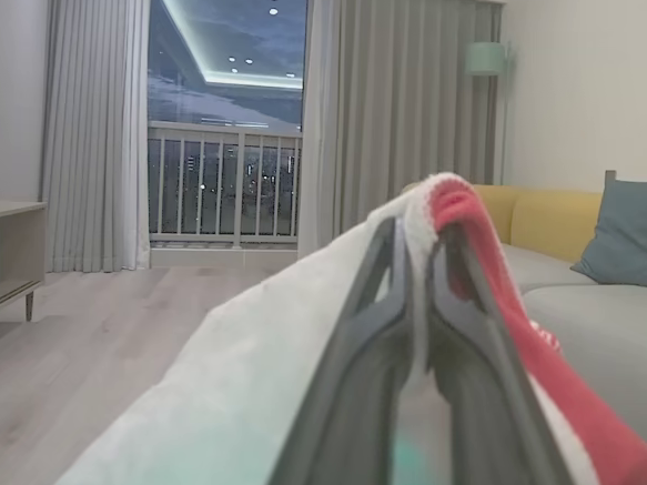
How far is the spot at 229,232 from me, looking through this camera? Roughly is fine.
3.9 m

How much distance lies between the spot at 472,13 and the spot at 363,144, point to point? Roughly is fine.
1.2 m

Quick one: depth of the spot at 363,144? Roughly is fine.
3.7 m

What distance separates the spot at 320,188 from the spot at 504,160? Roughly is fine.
1.3 m

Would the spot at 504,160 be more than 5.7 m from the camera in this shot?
no

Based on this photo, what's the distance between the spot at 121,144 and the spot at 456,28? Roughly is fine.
2.3 m

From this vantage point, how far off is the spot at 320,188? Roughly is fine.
3.7 m

